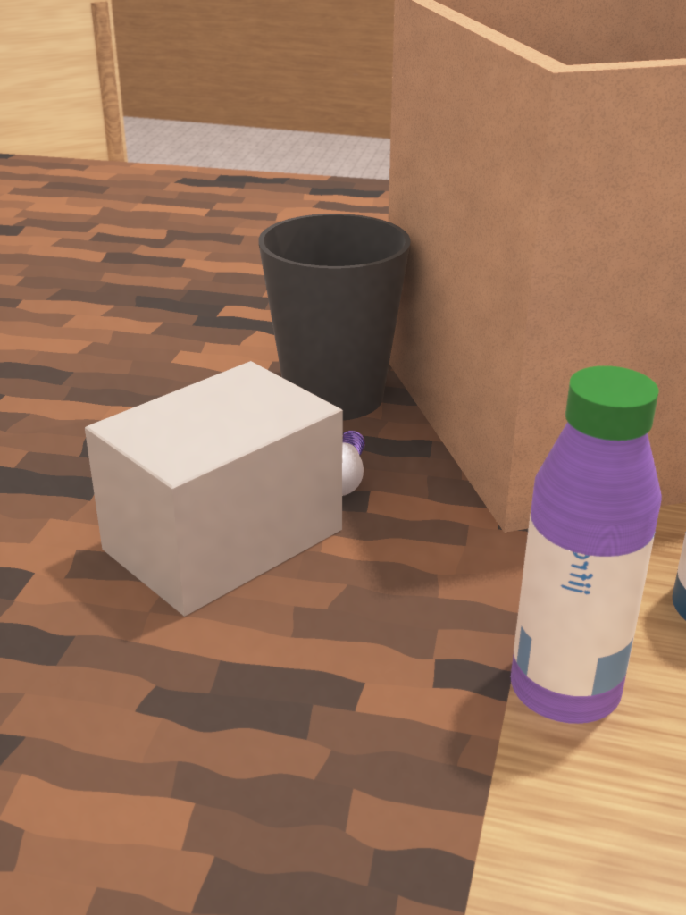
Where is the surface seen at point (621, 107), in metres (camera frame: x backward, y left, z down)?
(-0.425, -0.112, -0.140)

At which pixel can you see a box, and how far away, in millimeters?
[216,482], 451 millimeters

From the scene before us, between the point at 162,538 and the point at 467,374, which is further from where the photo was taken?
the point at 467,374

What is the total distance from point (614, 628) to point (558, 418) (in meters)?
0.132

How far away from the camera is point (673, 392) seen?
0.509 m

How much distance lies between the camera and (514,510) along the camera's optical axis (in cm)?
52.1

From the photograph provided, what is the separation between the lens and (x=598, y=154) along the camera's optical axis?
433 mm

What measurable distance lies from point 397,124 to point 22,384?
276mm

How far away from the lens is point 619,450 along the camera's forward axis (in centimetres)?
36.2

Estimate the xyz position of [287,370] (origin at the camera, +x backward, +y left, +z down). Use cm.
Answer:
(-61.4, 3.2, -5.1)

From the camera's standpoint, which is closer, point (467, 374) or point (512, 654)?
point (512, 654)

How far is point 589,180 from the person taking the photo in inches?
17.23

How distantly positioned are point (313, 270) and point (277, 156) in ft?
11.068

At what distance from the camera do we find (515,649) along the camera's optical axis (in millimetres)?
427

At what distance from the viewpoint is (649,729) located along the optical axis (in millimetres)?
417

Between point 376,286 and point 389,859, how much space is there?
0.308 meters

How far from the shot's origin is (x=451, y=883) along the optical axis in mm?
358

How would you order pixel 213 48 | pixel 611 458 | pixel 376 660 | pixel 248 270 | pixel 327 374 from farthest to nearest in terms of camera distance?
pixel 213 48
pixel 248 270
pixel 327 374
pixel 376 660
pixel 611 458
